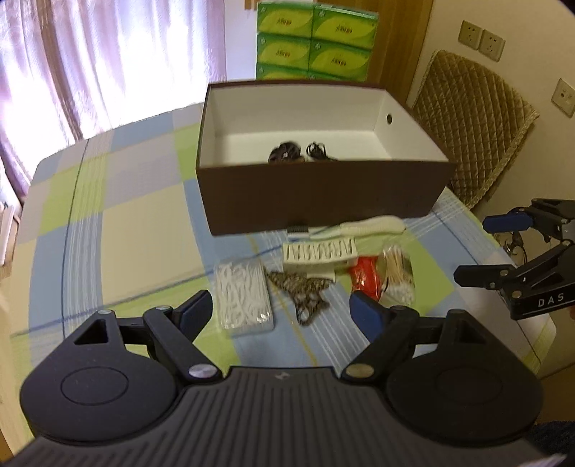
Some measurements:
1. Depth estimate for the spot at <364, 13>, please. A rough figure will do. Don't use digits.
Forty centimetres
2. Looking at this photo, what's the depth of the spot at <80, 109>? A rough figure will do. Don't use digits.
Ninety-nine centimetres
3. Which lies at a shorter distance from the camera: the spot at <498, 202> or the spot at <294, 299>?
The spot at <294, 299>
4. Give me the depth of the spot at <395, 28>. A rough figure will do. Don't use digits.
Sixty-four centimetres
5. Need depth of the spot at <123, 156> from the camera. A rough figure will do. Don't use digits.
Forty-six centimetres
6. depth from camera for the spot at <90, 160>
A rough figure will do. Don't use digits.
Forty-five centimetres
